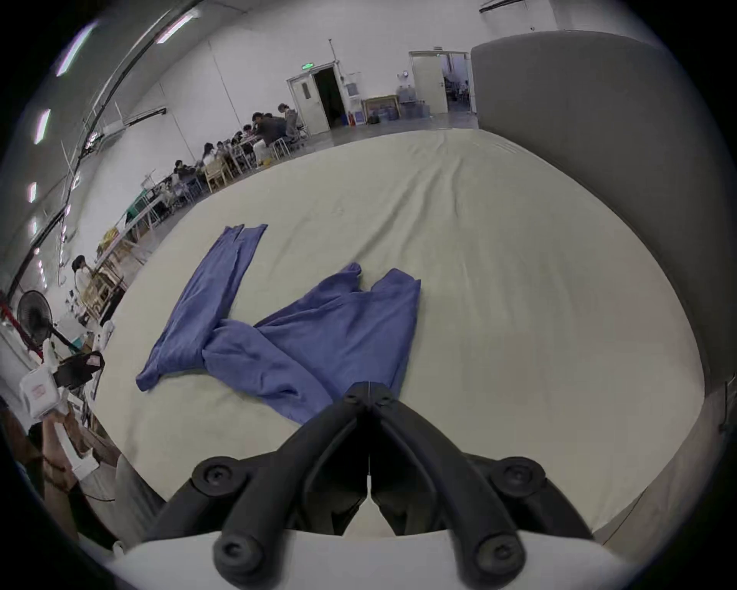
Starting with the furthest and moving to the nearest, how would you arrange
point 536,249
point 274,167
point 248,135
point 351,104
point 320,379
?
point 351,104 → point 248,135 → point 274,167 → point 536,249 → point 320,379

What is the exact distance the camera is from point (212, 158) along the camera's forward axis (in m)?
3.52

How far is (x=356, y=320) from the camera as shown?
0.27 meters

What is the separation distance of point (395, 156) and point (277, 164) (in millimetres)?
4271

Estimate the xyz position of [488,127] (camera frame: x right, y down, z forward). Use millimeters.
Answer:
(621, -869, 799)

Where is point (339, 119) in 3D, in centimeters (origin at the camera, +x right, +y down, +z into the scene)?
(-92.4, -566.0, 552.3)

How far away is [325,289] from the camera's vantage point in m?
0.31

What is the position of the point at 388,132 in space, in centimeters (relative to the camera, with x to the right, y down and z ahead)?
(43.0, -343.0, 376.1)

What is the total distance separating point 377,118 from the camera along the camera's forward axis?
470.4cm

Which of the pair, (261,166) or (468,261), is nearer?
(468,261)

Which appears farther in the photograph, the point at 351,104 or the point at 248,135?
the point at 351,104

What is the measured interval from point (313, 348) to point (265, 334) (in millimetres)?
79

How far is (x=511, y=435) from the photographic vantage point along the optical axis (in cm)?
15.2

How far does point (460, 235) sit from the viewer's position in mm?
335

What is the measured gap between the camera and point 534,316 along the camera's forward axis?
8.68 inches

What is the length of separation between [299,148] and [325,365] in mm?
5777

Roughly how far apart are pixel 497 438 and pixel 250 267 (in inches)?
19.36

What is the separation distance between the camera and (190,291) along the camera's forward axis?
0.42 m

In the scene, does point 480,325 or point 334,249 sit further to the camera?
point 334,249

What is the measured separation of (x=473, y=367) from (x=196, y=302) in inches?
19.29

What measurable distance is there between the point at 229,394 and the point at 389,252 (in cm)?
32.1

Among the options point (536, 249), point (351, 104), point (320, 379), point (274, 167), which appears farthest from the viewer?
point (351, 104)

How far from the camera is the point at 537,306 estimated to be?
0.23 metres
